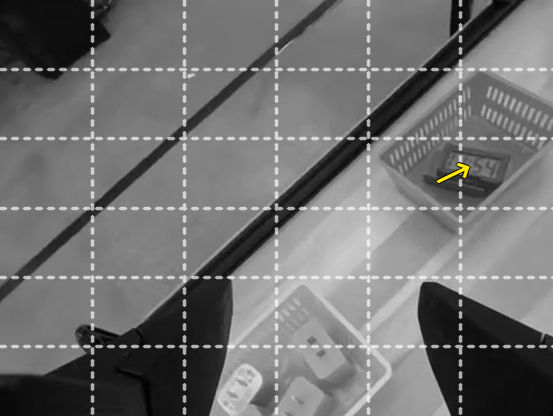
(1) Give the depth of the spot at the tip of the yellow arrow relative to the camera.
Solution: 401 millimeters
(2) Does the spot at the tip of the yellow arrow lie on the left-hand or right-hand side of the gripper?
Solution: right
